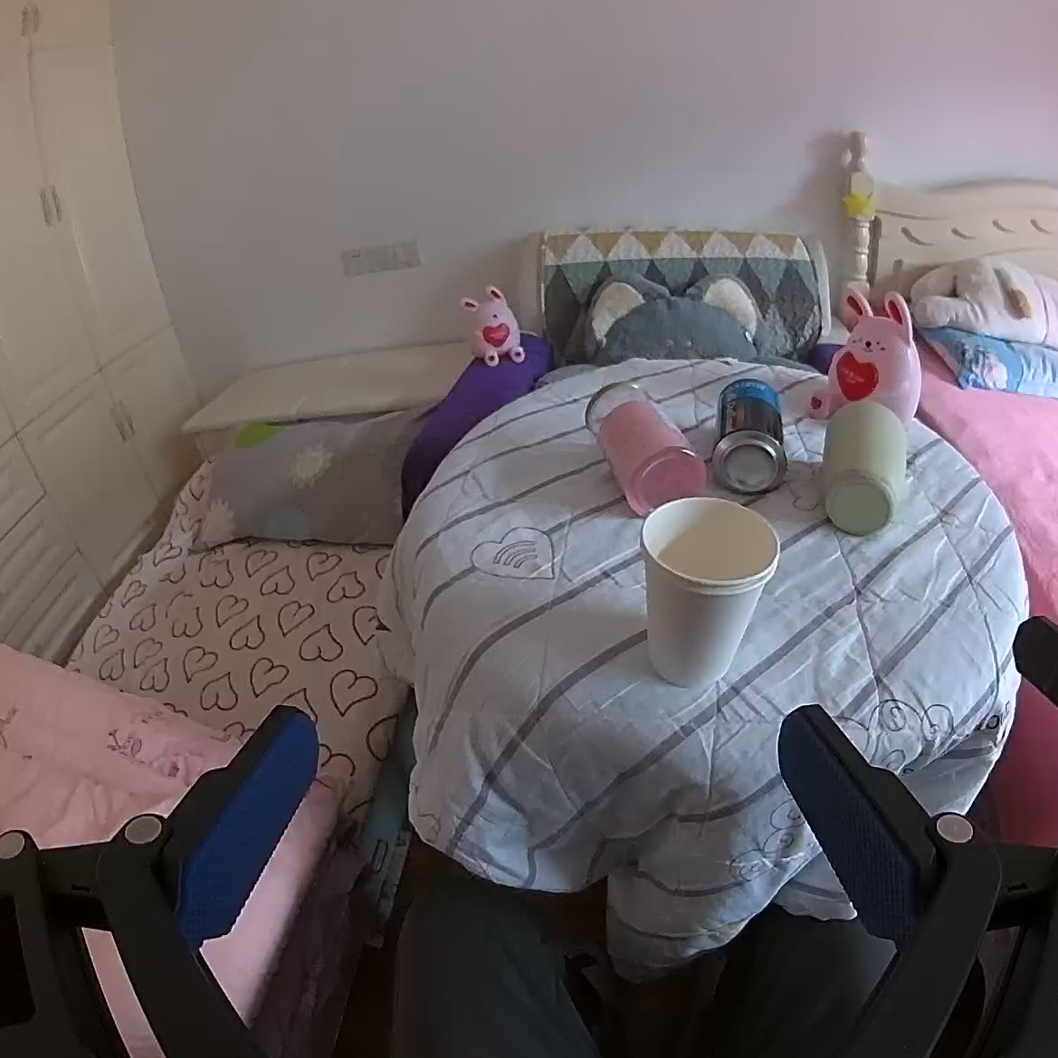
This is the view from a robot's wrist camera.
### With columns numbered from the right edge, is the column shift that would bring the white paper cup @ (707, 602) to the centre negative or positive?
positive

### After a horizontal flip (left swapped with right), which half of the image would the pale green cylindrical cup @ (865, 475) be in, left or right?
left

